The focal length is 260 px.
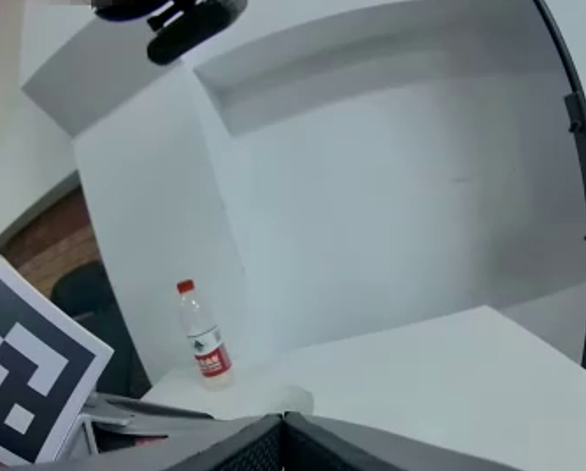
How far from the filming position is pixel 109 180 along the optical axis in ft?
1.970

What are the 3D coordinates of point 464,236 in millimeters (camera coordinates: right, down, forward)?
(473, -10, 674)

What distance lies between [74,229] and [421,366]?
45.66 inches

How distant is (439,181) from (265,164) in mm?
469

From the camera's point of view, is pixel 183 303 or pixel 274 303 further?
pixel 274 303

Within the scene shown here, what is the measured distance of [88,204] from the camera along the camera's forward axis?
618 mm

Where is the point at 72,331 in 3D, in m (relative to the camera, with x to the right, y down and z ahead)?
(-0.091, 0.036, 0.084)

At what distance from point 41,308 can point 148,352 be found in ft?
2.265

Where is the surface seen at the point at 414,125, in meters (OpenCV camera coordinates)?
(0.323, -0.299, 0.672)

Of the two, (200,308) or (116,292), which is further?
(116,292)

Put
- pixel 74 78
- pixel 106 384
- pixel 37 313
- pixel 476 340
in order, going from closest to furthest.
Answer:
pixel 37 313 → pixel 476 340 → pixel 74 78 → pixel 106 384

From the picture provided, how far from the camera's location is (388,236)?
700mm

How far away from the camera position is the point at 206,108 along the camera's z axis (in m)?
0.615

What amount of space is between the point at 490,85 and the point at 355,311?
76.6 cm

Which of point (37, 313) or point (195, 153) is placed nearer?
point (37, 313)

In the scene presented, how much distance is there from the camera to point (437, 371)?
356 millimetres

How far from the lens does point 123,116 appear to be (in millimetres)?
582

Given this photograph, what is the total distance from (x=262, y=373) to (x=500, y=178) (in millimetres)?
805

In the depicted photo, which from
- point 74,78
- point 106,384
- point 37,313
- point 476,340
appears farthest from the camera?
point 106,384

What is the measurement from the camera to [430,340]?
453 millimetres

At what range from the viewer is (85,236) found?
0.829m

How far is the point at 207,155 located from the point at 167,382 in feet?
1.767

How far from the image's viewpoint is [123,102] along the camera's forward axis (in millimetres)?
578
